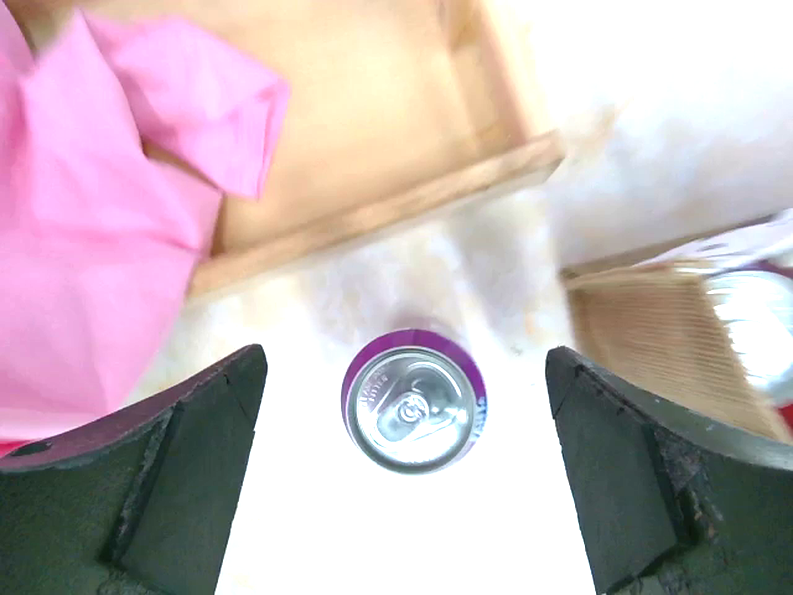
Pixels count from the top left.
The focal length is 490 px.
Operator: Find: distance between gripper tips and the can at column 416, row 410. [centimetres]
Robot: 5
